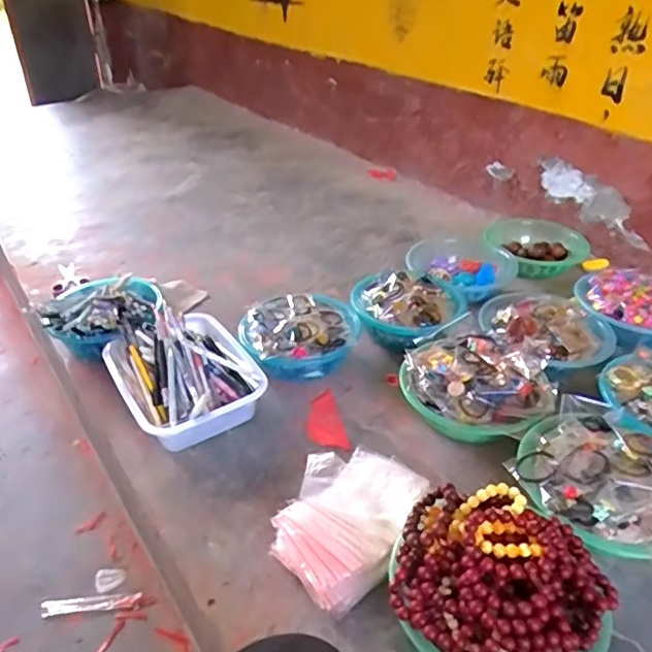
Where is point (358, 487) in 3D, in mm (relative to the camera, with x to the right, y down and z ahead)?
(46, 228, 816)

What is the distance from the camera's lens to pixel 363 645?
0.682 metres

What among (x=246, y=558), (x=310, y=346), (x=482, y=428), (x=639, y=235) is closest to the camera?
(x=246, y=558)

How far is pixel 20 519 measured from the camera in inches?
42.47

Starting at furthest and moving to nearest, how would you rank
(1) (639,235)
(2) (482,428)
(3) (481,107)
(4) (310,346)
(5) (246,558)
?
(3) (481,107)
(1) (639,235)
(4) (310,346)
(2) (482,428)
(5) (246,558)

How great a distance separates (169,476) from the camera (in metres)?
0.883

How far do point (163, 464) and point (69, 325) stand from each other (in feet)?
1.283

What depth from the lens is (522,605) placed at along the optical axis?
0.588 meters

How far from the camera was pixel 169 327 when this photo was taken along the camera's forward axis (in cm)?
103.5

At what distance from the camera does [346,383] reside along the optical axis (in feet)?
3.480

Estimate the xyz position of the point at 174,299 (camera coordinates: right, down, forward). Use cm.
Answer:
(-35.2, -6.1, 134.8)

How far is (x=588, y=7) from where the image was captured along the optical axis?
1.268 m

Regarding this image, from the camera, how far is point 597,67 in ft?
4.244

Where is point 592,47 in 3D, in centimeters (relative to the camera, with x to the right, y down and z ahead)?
(59.3, -61.9, 128.8)

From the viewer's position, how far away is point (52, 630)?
89.2cm

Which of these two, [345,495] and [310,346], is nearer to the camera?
[345,495]

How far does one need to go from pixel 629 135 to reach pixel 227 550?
4.022 feet

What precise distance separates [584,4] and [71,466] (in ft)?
4.858

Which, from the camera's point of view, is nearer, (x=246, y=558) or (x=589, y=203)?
(x=246, y=558)

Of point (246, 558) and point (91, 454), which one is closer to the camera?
point (246, 558)

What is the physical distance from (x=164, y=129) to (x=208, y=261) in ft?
3.629

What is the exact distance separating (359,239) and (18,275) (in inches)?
35.50

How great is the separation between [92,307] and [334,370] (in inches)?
19.03
